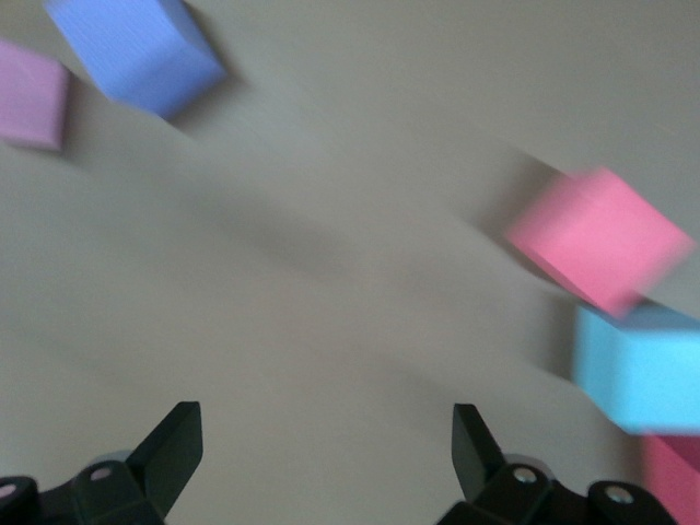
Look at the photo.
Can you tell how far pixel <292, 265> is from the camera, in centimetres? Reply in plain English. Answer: The range from the camera to pixel <292, 265> is 32.0 centimetres.
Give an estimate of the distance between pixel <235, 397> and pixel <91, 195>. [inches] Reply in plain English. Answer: The distance of pixel <235, 397> from pixel <91, 195> is about 7.7 inches.
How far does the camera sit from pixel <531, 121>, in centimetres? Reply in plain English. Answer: In camera coordinates, pixel <531, 121> has a depth of 28.8 centimetres.
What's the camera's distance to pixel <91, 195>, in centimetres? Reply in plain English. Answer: In this image, the depth of pixel <91, 195> is roughly 32.6 centimetres.
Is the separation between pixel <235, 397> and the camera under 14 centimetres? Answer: no
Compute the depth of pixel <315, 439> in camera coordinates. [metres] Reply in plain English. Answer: Pixel <315, 439> appears at a camera distance of 0.342 metres.
